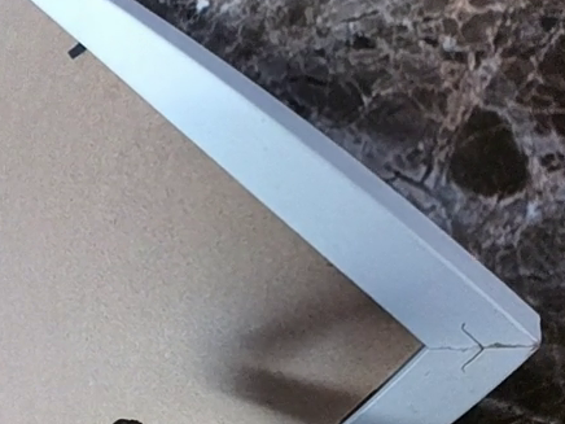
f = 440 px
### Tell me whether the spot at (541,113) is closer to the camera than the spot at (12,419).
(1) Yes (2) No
1

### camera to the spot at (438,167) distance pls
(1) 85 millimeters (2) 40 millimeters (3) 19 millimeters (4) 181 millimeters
1

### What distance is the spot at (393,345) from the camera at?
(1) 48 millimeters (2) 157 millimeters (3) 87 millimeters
3

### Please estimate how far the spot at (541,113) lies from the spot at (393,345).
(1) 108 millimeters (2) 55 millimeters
2

